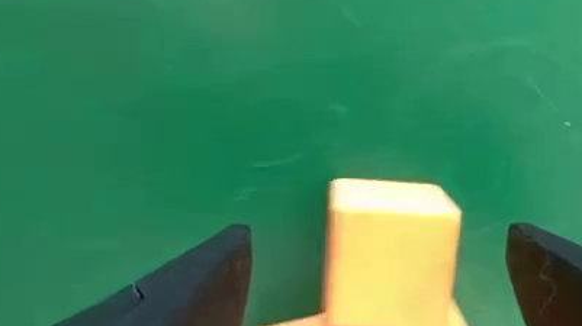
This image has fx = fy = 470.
Q1. Tell me how far it is between the spot at column 507, row 191 and the spot at column 401, row 303. Give it in cm. Leave out the unit.
A1. 4.5

Q2. Tell me how far it is between the spot at column 529, row 77 and the spot at column 283, row 23. Give it in cm. Leave out the unit.
A2. 6.7

Q3. Tell me how far it is between the spot at column 308, row 228 and the spot at column 491, row 207. Give it in cm. Leave out the unit.
A3. 5.2

Q4. Check whether the spot at column 401, row 303 lies at a greater depth than the spot at column 308, row 228.
A4. no

